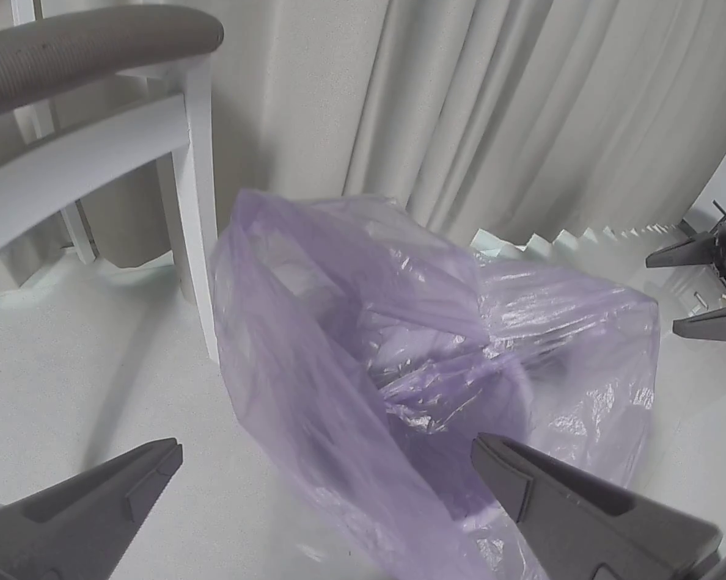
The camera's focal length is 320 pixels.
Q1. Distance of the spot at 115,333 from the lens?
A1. Approximately 42.5 centimetres.

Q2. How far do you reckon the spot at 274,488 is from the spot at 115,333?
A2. Close to 35.4 centimetres.

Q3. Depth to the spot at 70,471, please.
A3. Roughly 27.4 centimetres from the viewpoint.

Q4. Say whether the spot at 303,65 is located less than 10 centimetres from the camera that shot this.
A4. no

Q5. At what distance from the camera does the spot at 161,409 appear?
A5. Roughly 37.6 centimetres from the viewpoint.

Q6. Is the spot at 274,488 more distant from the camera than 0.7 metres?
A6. no

